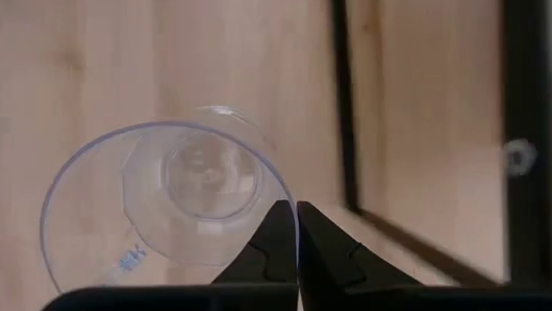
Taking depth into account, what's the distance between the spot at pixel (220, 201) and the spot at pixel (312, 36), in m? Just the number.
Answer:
0.118
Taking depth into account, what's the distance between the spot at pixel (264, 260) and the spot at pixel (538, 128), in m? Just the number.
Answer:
0.236
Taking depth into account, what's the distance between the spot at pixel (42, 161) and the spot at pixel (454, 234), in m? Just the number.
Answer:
0.268
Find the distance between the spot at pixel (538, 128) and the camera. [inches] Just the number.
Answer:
8.8
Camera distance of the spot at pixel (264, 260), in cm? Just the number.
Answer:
6.7
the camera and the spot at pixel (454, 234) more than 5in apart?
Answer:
Yes.
